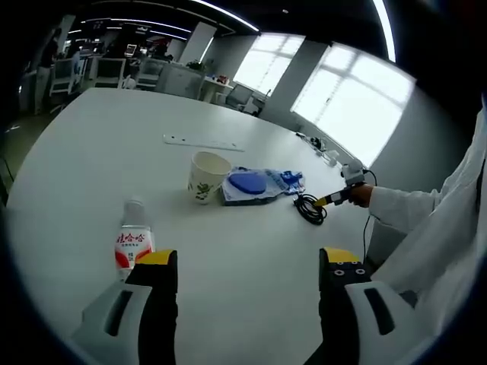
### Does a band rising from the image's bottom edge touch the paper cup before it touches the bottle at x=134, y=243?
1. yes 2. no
2

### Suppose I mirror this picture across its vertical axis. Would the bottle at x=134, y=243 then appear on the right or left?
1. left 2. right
2

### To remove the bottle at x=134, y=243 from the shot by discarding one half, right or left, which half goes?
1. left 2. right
1

